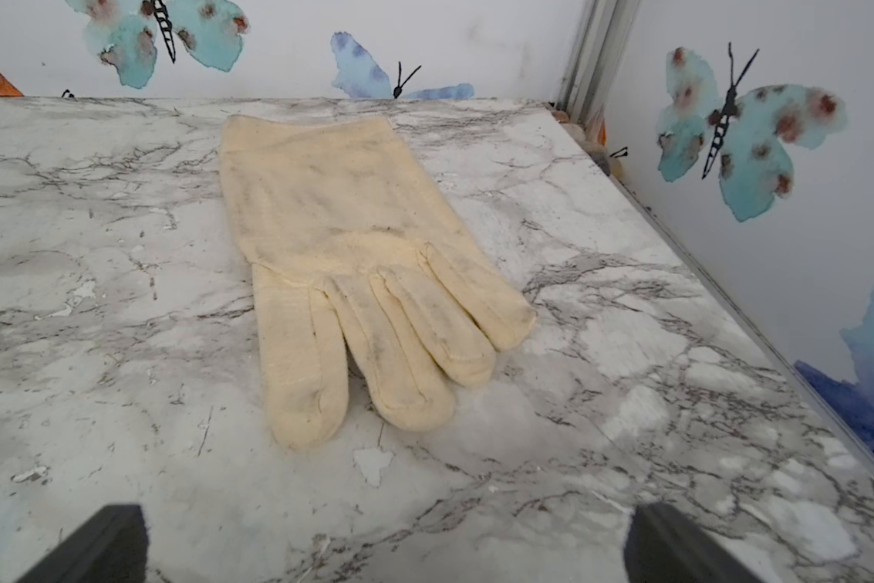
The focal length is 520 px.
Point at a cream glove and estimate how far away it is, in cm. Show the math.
Location: (356, 244)
Edges: (254, 288), (475, 245)
Apparent size = √((475 - 254)² + (288 - 245)²) = 225 px
Real size ≈ 12.0 cm
Distance from the camera = focal length · real size / apparent size = 520 · 12.0 / 225 = 27.7 cm
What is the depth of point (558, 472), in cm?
20.8
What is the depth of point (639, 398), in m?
0.238
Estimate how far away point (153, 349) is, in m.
0.235
